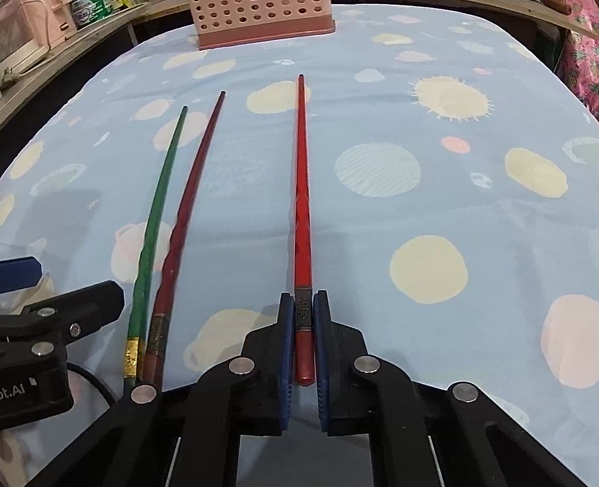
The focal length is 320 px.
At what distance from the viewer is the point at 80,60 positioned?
1.475ft

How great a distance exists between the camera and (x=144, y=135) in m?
0.234

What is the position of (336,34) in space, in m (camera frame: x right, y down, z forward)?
(0.044, -0.253, 0.324)

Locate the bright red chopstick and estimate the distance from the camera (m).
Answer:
(302, 199), 0.163 m

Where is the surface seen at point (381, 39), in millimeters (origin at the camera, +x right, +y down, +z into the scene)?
(93, -231, 299)

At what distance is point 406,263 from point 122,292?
129 mm

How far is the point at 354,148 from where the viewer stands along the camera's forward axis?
0.187 m

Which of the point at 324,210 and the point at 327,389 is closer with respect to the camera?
the point at 327,389

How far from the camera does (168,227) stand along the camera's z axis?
0.555ft

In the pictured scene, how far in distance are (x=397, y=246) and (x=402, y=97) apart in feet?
0.455

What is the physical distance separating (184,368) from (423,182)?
0.498ft

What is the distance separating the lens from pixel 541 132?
177 mm

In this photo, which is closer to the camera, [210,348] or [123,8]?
[210,348]

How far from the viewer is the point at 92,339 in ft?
0.434

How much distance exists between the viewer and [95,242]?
171 mm

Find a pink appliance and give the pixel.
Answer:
(22, 25)

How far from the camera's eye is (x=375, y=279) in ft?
0.441

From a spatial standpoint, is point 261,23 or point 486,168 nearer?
point 486,168
